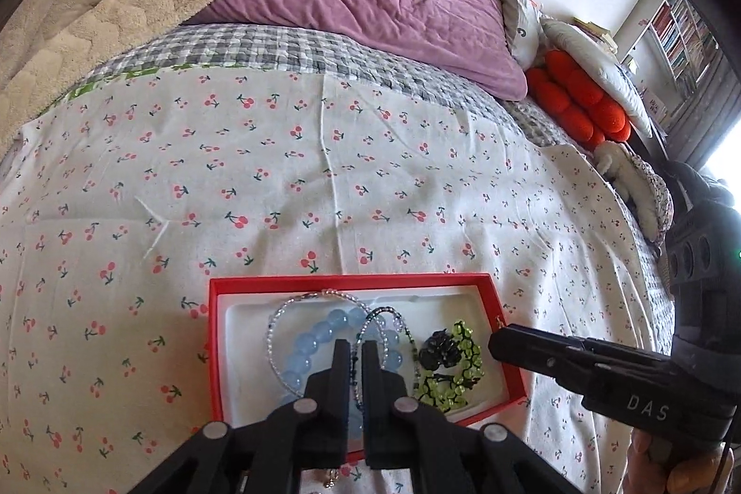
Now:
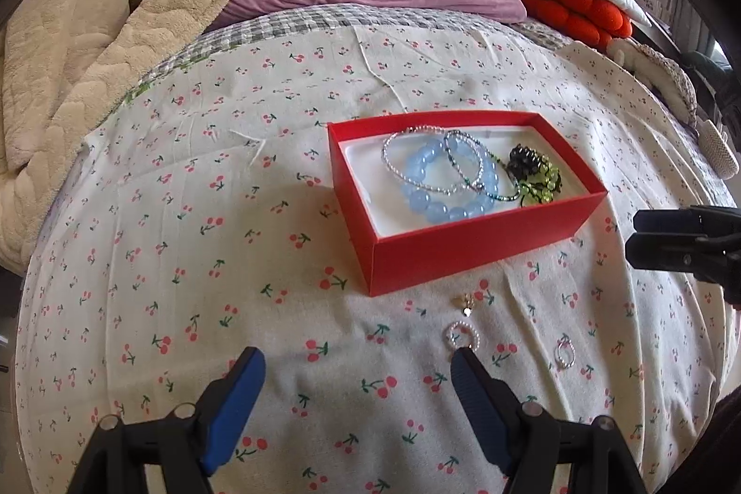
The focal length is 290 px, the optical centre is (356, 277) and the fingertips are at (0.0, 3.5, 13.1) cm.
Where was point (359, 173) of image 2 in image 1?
[234, 348]
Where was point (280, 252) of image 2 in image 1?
[150, 400]
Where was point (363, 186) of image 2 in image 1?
[233, 370]
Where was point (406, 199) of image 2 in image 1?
[281, 393]
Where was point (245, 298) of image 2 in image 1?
[118, 437]
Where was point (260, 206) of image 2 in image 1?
[140, 330]
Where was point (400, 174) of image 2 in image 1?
[274, 368]
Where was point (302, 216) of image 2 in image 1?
[176, 363]
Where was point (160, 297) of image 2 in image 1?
[49, 390]
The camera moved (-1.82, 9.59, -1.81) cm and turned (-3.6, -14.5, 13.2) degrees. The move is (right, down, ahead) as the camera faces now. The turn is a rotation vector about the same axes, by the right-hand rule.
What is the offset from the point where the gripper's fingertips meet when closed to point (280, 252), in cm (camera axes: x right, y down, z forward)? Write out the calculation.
Match in image 1: (150, 400)
Lens distortion: too large to triangulate
Depth by eye ≈ 16.7 cm
Right of the camera = (x - centre x) · depth / focal length = (280 - 356) · 16.7 / 290 = -4.4 cm
Down from the camera = (y - centre y) · depth / focal length = (252 - 277) · 16.7 / 290 = -1.4 cm
From the fingertips = (right, down, depth) - fingertips = (-4.4, -1.4, 16.7) - (0.0, 3.5, 13.1) = (-4.4, -4.9, 3.6) cm
Between the fingers? no
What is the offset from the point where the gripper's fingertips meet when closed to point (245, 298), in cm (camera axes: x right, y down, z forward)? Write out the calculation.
Match in image 1: (118, 437)
Lens distortion: too large to triangulate
Depth by eye ≈ 15.4 cm
Right of the camera ≈ -6.2 cm
Down from the camera ≈ 1.2 cm
From the fingertips = (right, down, depth) - fingertips = (-6.2, 1.2, 15.4) - (0.0, 3.5, 13.1) = (-6.2, -2.3, 2.3) cm
Between the fingers? no
